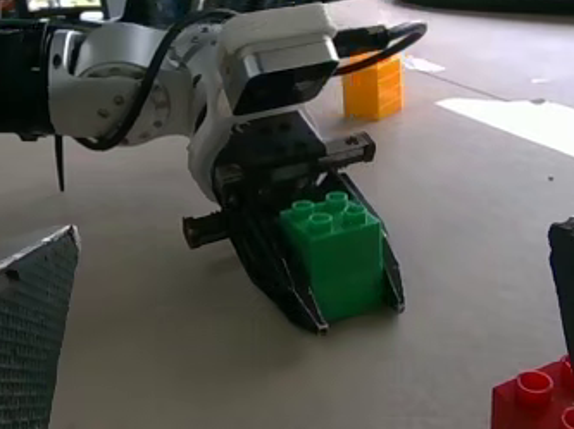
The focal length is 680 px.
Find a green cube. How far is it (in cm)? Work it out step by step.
Location: (333, 233)
Edge pixels: (321, 201), (371, 311)
Size in the image = sqrt((371 - 321)^2 + (311 - 201)^2) = 121 px
Actual size: about 5.1 cm
Depth = focal length * actual size / size in the image = 680 * 5.1 / 121 = 28.7 cm
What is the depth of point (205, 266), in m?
0.338
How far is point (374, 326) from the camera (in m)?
0.278
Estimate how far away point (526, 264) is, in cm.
30.4
